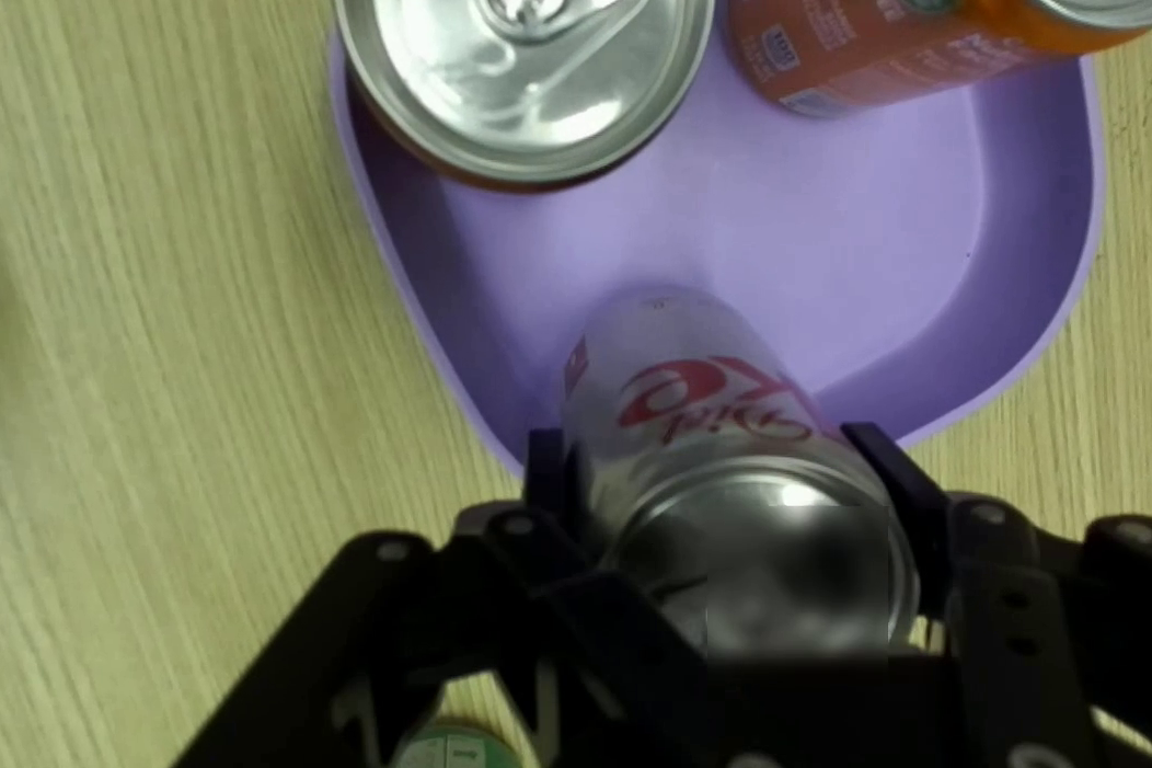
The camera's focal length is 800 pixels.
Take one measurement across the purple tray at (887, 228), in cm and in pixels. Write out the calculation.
Actual size ≈ 19.0 cm
Edges: (384, 254), (1096, 248)
Size in pixels = √((1096 - 384)² + (254 - 248)²) = 712 px
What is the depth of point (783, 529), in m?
0.12
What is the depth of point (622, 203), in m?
0.23
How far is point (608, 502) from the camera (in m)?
0.13
